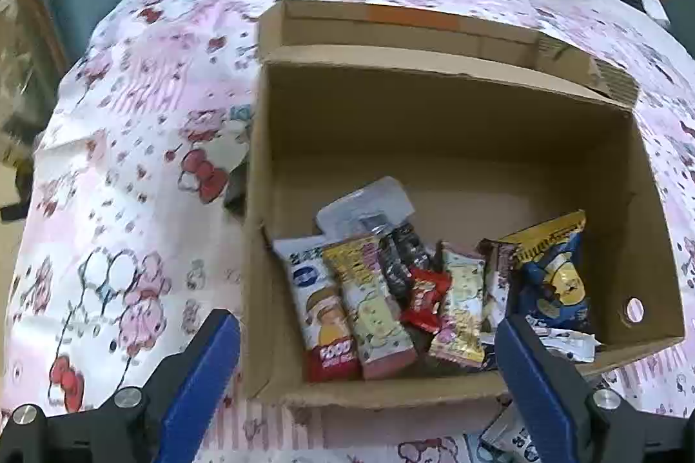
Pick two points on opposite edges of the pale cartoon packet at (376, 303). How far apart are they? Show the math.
Physical span ≈ 3.0 cm
Edges: (349, 313), (393, 298)
Span in pixels = sqrt((393 - 349)^2 + (313 - 298)^2) = 46 px
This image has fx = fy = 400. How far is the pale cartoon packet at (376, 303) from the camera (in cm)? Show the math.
Depth = focal length * physical span / span in pixels = 400 * 3.0 / 46 = 26.1 cm
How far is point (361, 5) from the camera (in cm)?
36.3
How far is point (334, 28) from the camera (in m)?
0.369
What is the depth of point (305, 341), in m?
0.251
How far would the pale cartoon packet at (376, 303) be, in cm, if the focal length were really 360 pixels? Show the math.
Depth = focal length * physical span / span in pixels = 360 * 3.0 / 46 = 23.5 cm
